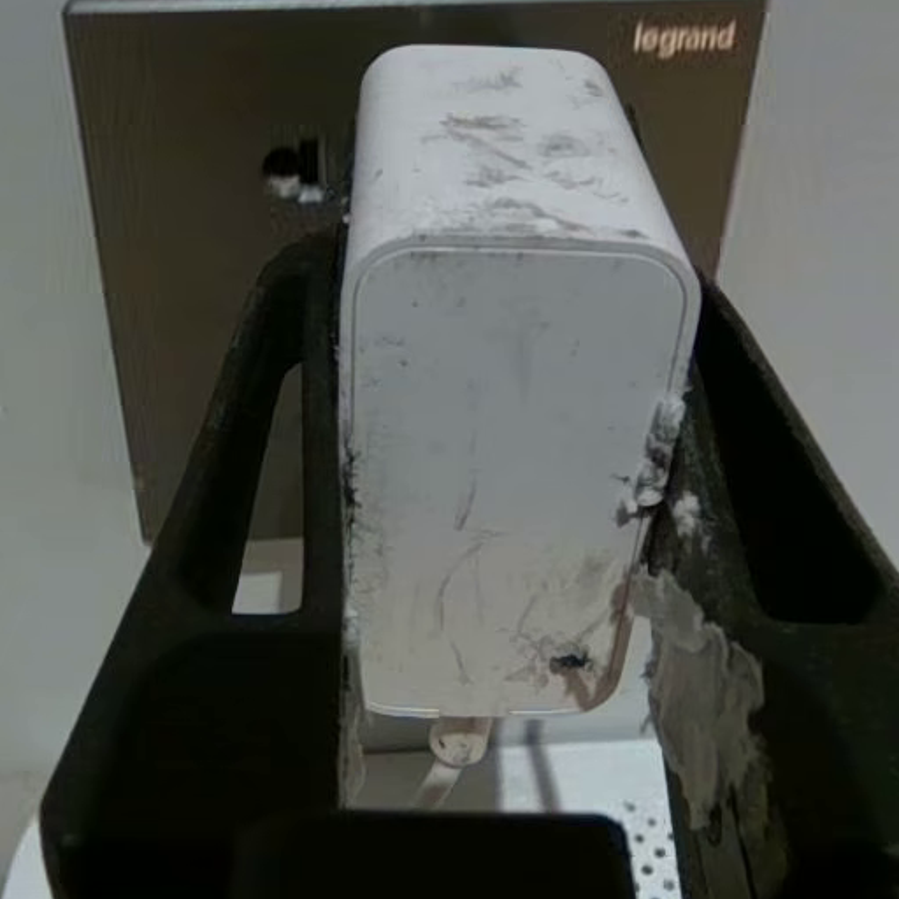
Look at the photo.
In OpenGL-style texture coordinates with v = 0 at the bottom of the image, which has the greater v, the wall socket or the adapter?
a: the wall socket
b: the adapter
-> a
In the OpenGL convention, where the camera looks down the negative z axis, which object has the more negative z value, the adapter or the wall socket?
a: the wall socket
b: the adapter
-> a
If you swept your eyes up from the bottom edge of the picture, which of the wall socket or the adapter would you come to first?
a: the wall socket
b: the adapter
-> b
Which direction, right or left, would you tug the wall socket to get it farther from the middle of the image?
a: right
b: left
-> b
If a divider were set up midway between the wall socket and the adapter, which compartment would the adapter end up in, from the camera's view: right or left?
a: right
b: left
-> a
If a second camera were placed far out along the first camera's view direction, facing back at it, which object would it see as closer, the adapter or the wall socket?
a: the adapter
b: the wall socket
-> b
